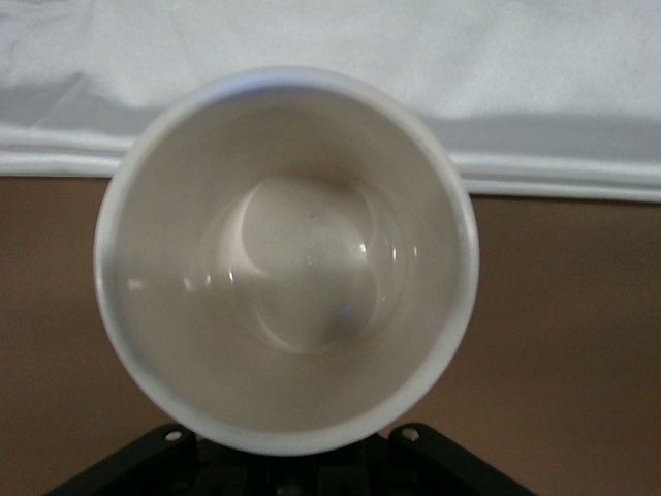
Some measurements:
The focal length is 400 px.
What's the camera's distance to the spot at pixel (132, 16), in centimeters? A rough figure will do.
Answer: approx. 24 centimeters
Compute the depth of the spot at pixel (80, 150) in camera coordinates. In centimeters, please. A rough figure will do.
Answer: approx. 23 centimeters
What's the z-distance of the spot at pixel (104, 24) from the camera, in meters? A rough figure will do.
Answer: approx. 0.24 meters
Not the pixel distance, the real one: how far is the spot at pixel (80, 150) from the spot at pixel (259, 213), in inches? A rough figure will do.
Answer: approx. 5 inches
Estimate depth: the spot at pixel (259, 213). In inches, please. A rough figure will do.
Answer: approx. 7 inches
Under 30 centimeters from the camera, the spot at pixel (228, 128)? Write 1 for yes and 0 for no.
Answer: 1
